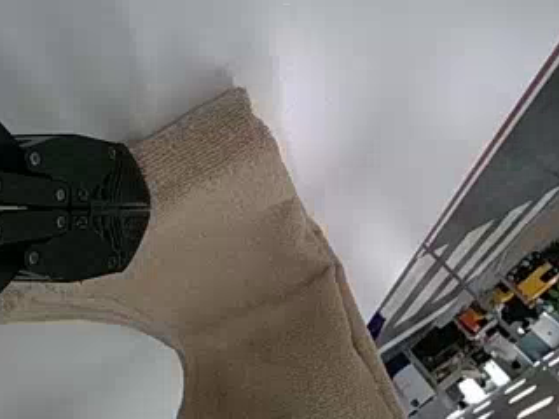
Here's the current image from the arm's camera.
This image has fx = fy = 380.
Input: What's the camera depth reading for the towel at [238, 262]?
Output: Approximately 280 millimetres
Input: What is the distance between the camera and point [112, 327]?
Output: Approximately 310 millimetres
Input: From where this photo was taken, how far away is point [93, 126]?
Output: Approximately 186 millimetres
Input: How far is point [254, 316] from me, looking through this camera?
Output: Approximately 303 millimetres
Input: What is the depth value of point [187, 252]?
Output: Approximately 258 millimetres
Input: Depth of point [224, 210] from the viewer?
Output: Approximately 244 millimetres
Input: Work out how far point [280, 84] is from the camera's viewpoint.
Output: Approximately 233 millimetres
